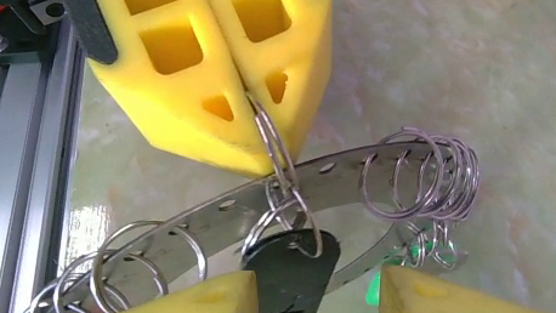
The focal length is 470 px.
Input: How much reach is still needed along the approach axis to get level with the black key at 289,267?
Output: 0.012 metres
